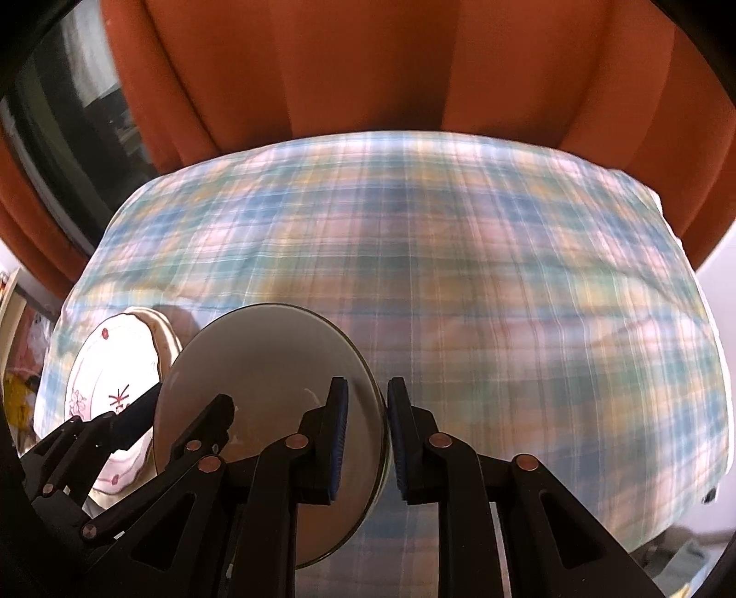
1. What is the distance between the camera and pixel (528, 432), in cm? Number only.
18.4
2. Find the distance between pixel (207, 282) and pixel (528, 432). I need it in cm. Number only.
34.6
3. Tell me the distance from the camera to pixel (393, 531). I need it in cm. Number only.
15.8
